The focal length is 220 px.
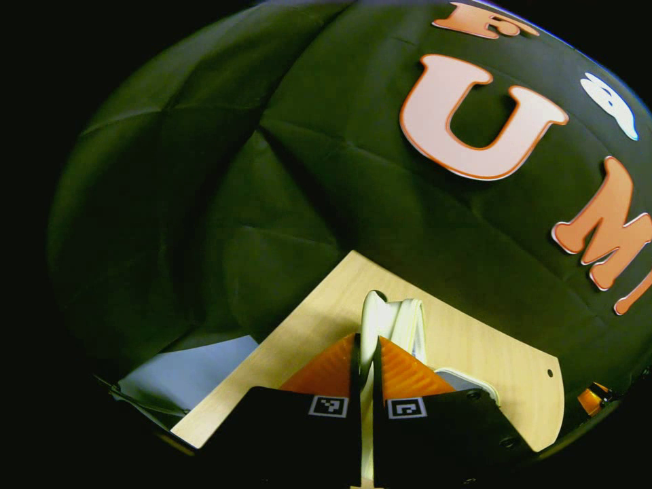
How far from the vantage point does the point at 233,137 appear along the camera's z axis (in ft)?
1.74

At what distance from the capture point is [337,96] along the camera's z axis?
16.72 inches

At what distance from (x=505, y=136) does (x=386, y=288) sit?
554 millimetres

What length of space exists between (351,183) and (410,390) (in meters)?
0.54

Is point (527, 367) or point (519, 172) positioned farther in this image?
point (527, 367)

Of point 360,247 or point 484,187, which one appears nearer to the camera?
point 484,187

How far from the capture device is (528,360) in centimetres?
44.5

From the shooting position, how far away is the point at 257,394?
66mm

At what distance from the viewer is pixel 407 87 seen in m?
0.33

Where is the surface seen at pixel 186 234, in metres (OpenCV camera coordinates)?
(-0.454, -0.038, 0.596)

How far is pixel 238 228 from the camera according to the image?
0.69 metres

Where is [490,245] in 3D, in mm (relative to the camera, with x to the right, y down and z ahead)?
(397, 0, 422)

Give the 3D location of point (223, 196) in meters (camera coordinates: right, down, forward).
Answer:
(-0.327, -0.168, 0.619)

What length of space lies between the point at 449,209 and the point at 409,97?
1.024ft

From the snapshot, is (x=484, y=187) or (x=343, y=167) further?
(x=343, y=167)

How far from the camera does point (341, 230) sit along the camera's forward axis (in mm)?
651

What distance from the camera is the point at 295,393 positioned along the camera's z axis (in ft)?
0.23

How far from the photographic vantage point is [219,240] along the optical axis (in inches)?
27.00

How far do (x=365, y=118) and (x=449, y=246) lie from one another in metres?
0.42

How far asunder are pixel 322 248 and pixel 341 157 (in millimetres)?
349

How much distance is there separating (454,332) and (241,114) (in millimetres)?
996
